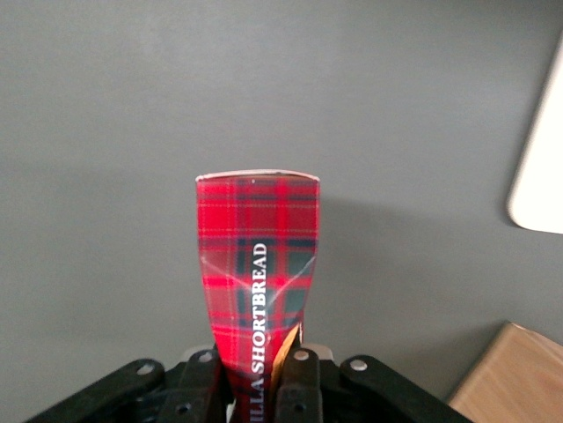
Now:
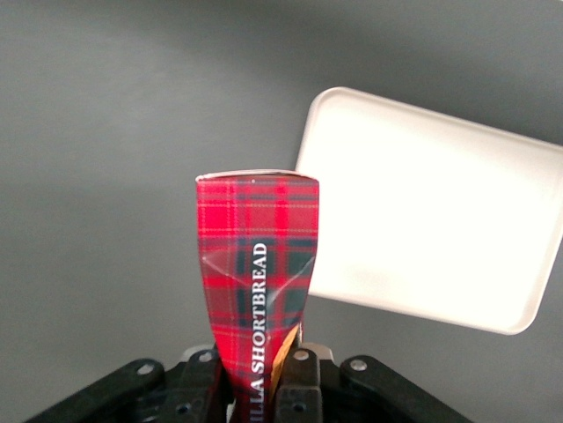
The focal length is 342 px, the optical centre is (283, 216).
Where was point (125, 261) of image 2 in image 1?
[359, 216]
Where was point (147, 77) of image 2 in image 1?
[386, 18]
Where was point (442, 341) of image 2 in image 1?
out of view
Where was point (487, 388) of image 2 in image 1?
out of view
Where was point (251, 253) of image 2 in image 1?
moved
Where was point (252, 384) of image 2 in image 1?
moved
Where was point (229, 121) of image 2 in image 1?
[471, 59]
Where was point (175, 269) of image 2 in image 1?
[407, 219]
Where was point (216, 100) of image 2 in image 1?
[459, 35]
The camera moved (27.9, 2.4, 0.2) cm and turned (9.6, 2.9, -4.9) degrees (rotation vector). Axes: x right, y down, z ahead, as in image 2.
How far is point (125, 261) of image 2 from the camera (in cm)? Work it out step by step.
Same point in image 1: (359, 216)
Lens distortion: small
Corrected for the turn = (359, 216) rotated by (-9.6, -2.9, 4.9) degrees = (339, 279)
Parallax in x = 339 - 125 = 214 px
Pixels from centre = 339 - 283 = 56 px
Depth = (focal length × move right - pixels from centre × move ahead) / parallax = (342 × 27.9 - 56 × 0.2) / 214 = (9541.8 - 11.2) / 214 = 9530.6 / 214 = 44.5 cm
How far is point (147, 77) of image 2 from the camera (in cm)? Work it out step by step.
Same point in image 1: (386, 18)
Lens distortion: small
Corrected for the turn = (386, 18) rotated by (-9.6, -2.9, 4.9) degrees = (373, 98)
Parallax in x = 373 - 147 = 226 px
Pixels from centre = 373 - 283 = 90 px
Depth = (focal length × move right - pixels from centre × move ahead) / parallax = (342 × 27.9 - 90 × 0.2) / 226 = (9541.8 - 18) / 226 = 9523.8 / 226 = 42.1 cm
